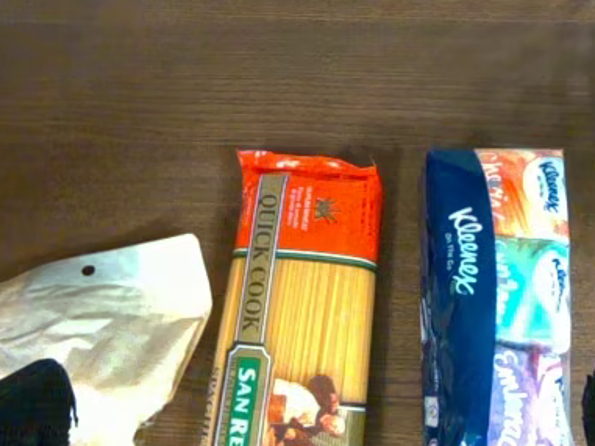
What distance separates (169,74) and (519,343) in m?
0.305

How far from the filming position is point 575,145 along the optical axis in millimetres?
318

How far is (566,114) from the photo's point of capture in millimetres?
326

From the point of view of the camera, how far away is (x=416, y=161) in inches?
13.04

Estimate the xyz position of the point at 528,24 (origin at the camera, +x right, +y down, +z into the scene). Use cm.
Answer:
(17.0, -14.7, 35.5)

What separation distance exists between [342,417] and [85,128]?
0.272 m

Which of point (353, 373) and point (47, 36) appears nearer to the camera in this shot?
point (353, 373)

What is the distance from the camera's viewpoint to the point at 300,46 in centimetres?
37.8

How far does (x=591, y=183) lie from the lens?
1.009 feet

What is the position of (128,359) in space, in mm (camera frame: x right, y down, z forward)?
(-88, 72, 276)

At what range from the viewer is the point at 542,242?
23.8 cm

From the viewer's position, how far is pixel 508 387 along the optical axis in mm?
215

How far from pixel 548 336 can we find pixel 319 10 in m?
0.289

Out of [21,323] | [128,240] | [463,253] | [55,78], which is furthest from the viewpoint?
[55,78]

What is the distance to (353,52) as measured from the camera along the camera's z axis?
1.209 ft

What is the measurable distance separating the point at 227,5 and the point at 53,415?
37.2cm

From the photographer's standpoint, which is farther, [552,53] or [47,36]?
[47,36]

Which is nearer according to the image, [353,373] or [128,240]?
[353,373]

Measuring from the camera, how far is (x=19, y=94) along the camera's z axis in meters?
0.400

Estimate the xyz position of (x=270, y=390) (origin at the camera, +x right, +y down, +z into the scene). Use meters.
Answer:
(-0.013, 0.086, 0.264)

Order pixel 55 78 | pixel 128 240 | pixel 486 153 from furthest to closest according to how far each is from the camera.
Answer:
pixel 55 78
pixel 128 240
pixel 486 153

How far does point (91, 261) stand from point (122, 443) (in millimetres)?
117

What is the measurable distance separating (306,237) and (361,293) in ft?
0.144
